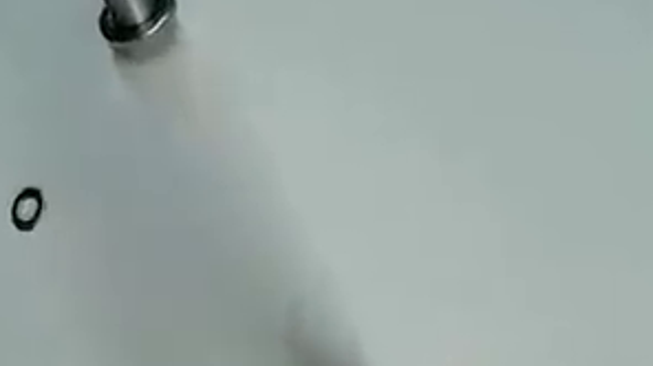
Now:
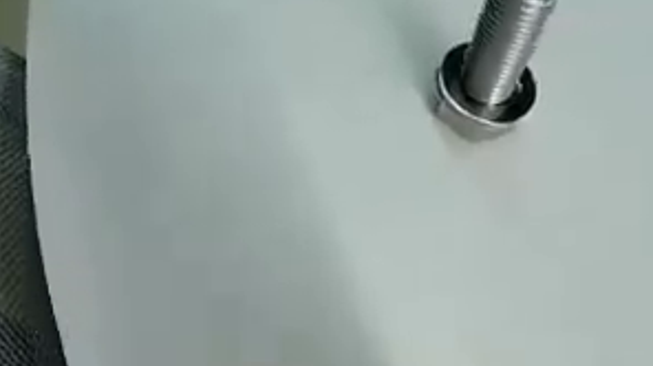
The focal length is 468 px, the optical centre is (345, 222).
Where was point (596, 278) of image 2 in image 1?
[225, 149]
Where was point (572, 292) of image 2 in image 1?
[198, 162]
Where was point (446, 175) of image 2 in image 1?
[110, 86]
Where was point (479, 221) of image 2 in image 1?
[127, 116]
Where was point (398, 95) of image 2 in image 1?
[91, 36]
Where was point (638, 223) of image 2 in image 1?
[280, 99]
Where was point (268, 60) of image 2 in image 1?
[19, 31]
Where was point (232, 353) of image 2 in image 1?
out of view
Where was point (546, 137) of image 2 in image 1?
[199, 43]
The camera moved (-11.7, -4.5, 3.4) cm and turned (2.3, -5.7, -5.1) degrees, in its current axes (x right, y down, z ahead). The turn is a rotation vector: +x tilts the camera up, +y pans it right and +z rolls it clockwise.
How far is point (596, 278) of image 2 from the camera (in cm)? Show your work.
Same point in image 1: (225, 149)
Lens distortion: too large to triangulate
Depth by eye: about 14.9 cm
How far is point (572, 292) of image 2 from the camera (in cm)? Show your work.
Same point in image 1: (198, 162)
Lens distortion: too large to triangulate
Depth by eye: about 14.8 cm
